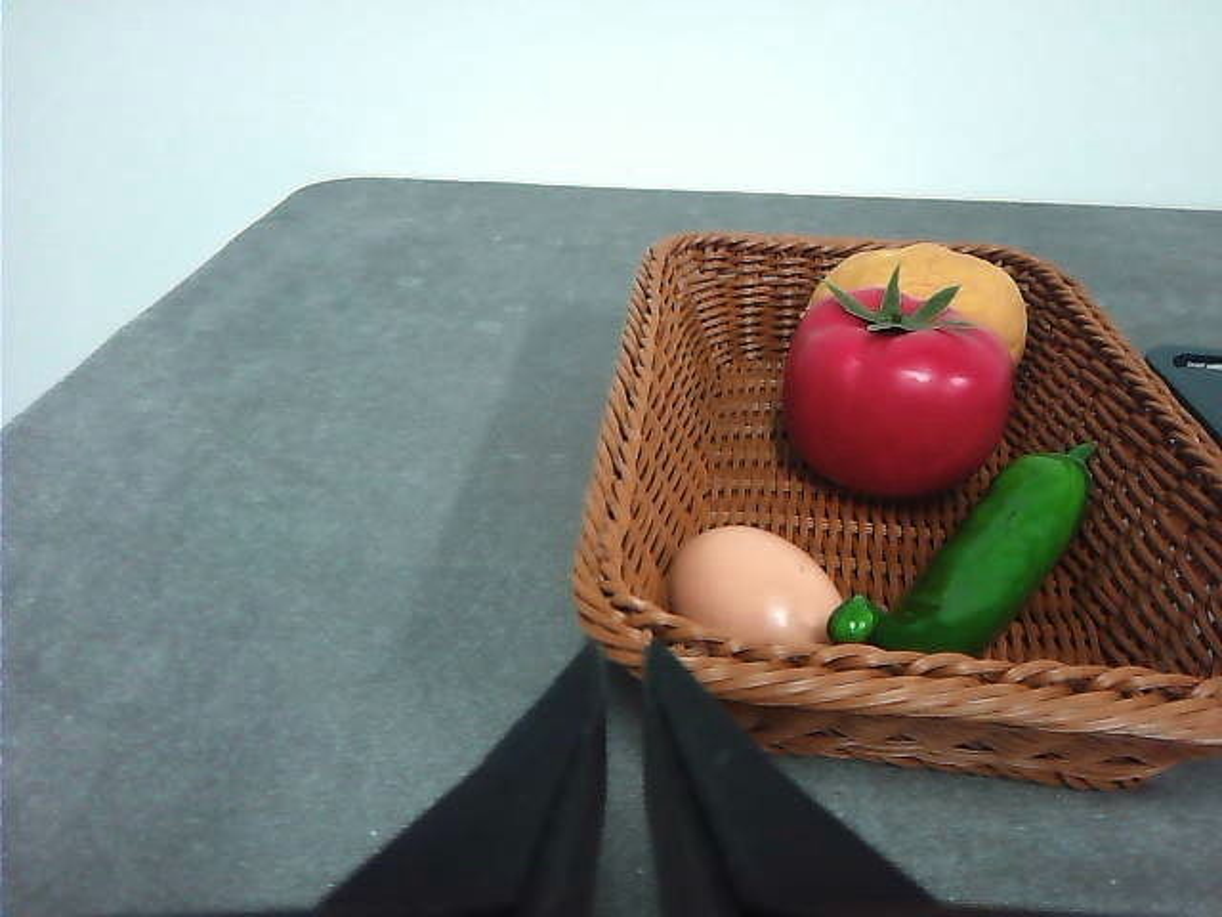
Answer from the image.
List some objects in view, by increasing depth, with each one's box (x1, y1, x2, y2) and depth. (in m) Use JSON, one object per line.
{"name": "brown wicker basket", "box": [575, 235, 1222, 789], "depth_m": 0.195}
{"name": "brown egg", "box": [668, 525, 842, 646], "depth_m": 0.240}
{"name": "green cucumber", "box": [829, 443, 1096, 655], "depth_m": 0.263}
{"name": "red tomato", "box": [783, 298, 1014, 497], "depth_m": 0.300}

